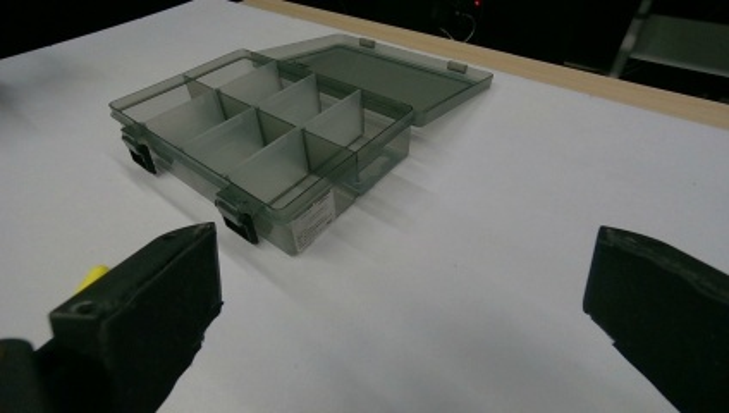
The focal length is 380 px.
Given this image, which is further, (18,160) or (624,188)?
(18,160)

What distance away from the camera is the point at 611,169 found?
262mm

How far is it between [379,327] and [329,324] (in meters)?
0.026

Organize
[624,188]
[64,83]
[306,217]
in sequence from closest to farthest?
[306,217]
[624,188]
[64,83]

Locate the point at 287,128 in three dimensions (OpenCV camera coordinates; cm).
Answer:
(-5.3, -5.4, 25.9)

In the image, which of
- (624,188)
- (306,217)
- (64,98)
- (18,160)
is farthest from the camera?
(64,98)

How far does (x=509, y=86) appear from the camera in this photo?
1.171 ft

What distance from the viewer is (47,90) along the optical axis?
1.350 ft

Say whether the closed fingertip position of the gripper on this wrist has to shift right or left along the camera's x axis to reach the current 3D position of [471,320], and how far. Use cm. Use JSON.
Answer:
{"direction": "right", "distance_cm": 4.6}

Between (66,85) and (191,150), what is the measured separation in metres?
0.299

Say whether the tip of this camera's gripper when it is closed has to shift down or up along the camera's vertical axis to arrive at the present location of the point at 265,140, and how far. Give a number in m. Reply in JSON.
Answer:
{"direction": "up", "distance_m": 0.058}

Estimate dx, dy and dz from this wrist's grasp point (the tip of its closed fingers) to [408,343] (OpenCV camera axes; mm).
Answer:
(13, 60, 70)

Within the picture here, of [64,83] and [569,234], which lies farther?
[64,83]

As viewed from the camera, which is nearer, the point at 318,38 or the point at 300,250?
the point at 300,250

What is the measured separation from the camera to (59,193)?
0.917 feet

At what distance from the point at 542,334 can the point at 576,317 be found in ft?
0.070

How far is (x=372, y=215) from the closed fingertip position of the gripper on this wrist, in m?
0.134

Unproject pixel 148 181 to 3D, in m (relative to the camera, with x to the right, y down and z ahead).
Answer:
(-0.164, -0.019, 0.283)

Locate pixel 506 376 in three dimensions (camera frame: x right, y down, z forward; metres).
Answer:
(0.064, 0.077, 0.168)

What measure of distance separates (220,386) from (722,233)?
287mm

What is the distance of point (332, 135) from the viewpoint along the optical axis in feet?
0.922

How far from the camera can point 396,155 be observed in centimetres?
23.7

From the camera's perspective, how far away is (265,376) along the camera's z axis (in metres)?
0.175

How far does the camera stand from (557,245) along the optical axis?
21.9cm

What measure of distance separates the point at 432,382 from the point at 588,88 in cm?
31.5

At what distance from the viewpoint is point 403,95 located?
0.352 m
